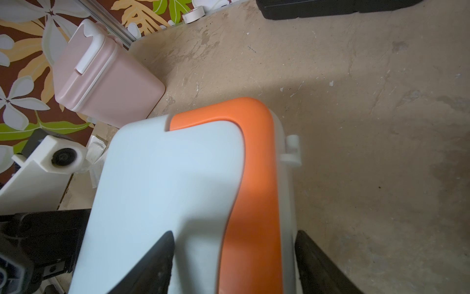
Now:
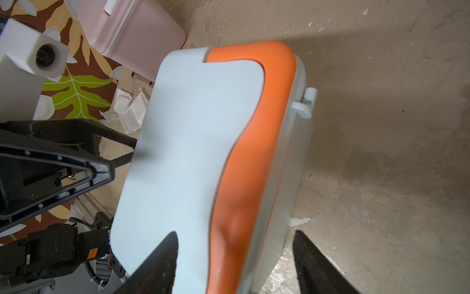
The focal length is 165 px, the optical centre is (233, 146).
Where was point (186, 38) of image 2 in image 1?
[165, 90]
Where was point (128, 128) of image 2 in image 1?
[97, 181]
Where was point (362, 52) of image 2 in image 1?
[332, 121]
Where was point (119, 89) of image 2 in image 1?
[93, 135]
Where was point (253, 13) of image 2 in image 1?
[229, 73]
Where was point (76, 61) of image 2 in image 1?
[48, 108]
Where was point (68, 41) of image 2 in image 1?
[43, 88]
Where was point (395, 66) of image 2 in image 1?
[366, 138]
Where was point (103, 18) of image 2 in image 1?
[73, 76]
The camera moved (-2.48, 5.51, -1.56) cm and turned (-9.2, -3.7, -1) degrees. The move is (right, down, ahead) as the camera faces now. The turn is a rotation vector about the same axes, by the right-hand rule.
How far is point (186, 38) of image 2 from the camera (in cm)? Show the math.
In image 1: (165, 90)
Lens distortion: small, but non-square pixels can throw off triangulation
Estimated depth ≈ 43.1 cm
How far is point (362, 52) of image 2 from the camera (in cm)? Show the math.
In image 1: (332, 121)
Lens distortion: small, but non-square pixels can throw off triangulation
Estimated depth ≈ 22.3 cm
